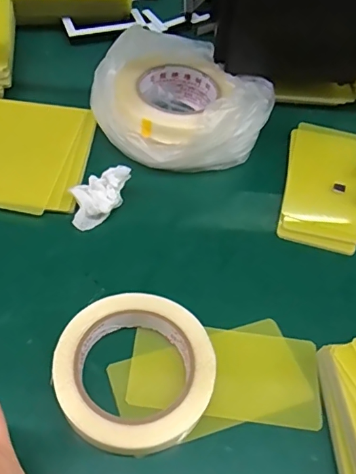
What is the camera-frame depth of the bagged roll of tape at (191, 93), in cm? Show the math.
Edge pixels: (98, 64), (254, 145)
True span parallel to the image plane ≈ 17.6 cm
Apparent span = √((254 − 98)² + (145 − 64)²) = 176 px
Focal length ≈ 480 px
Distance = focal length × true span / apparent span = 480 × 17.6 / 176 = 48.0 cm
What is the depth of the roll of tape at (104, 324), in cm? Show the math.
Edge pixels: (51, 374), (216, 374)
True span parallel to the image plane ≈ 11.7 cm
Apparent span = 216 − 51 = 165 px
Distance = focal length × true span / apparent span = 480 × 11.7 / 165 = 34.0 cm
